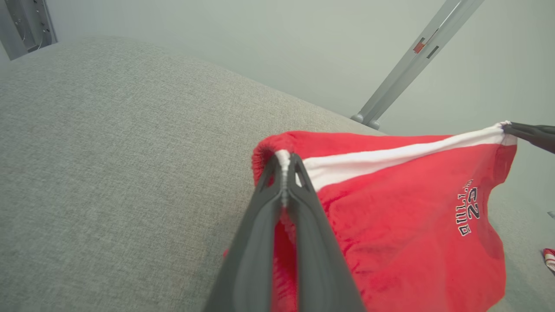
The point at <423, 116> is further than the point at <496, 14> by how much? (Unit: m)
0.206 meters

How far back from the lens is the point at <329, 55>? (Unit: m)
0.570 meters

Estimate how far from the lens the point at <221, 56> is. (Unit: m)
0.602 meters

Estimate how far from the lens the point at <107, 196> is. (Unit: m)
0.151 meters

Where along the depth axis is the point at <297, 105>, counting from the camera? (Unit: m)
0.337 meters

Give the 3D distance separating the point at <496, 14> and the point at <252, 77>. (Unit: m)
0.627 meters

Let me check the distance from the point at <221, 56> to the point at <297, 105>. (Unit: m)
0.383 meters

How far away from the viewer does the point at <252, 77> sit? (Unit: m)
0.638 meters

